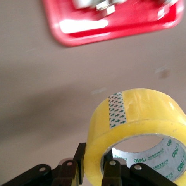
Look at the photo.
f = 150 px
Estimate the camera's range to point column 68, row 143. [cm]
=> Its depth is about 39.0 cm.
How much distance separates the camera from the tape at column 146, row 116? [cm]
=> That's 10.8 cm.
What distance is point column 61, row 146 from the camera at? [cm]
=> It's 38.4 cm away.
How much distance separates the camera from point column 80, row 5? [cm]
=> About 29.1 cm from the camera.
